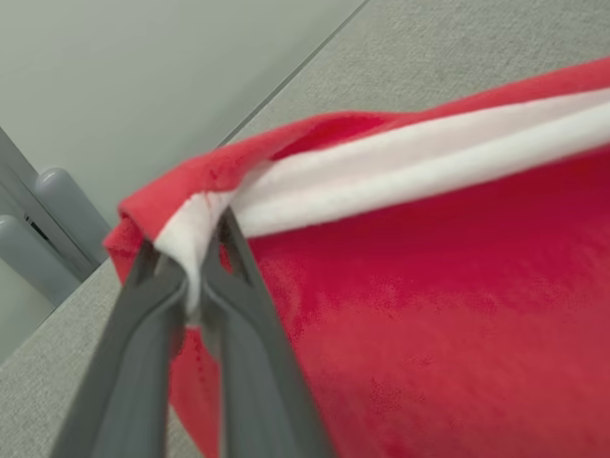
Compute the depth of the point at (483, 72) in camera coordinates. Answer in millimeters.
It's 272mm away.
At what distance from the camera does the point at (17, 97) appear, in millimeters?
382mm, roughly.
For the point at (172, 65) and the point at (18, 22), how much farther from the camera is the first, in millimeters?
Just about 152mm.
